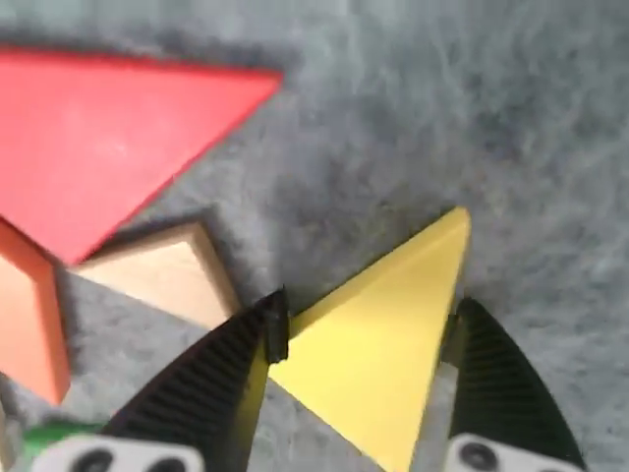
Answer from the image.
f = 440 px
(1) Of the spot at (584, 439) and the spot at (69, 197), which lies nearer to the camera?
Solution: the spot at (69, 197)
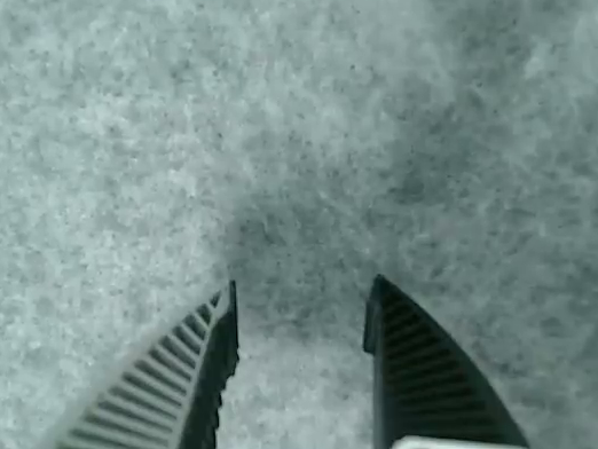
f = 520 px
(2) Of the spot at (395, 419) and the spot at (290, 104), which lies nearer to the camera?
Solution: the spot at (395, 419)
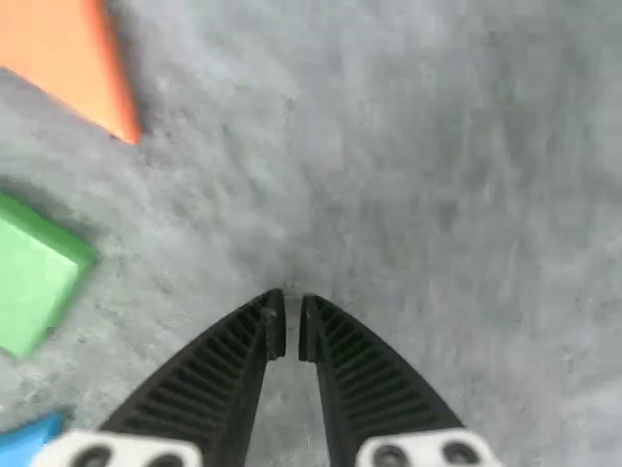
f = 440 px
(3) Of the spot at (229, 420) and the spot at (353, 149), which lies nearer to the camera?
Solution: the spot at (229, 420)
